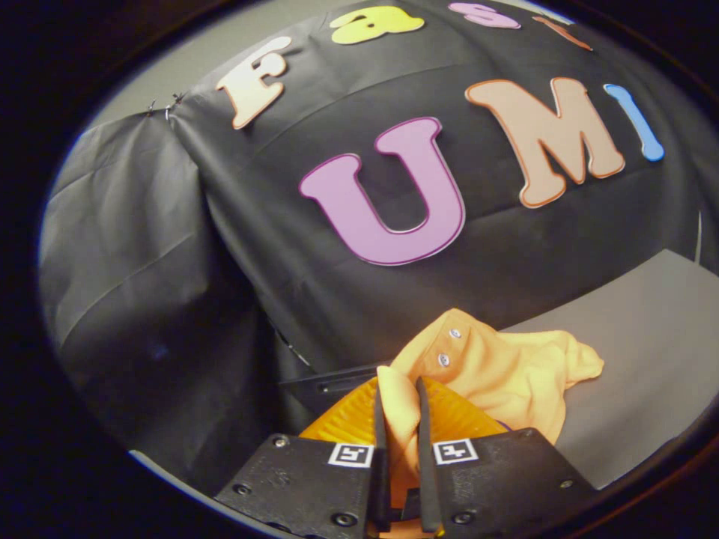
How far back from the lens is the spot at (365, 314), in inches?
25
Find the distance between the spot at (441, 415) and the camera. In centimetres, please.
8
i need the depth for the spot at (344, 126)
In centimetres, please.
45
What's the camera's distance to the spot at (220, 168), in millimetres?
529
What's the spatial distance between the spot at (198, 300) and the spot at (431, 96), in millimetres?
712
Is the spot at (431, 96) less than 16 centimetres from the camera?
no
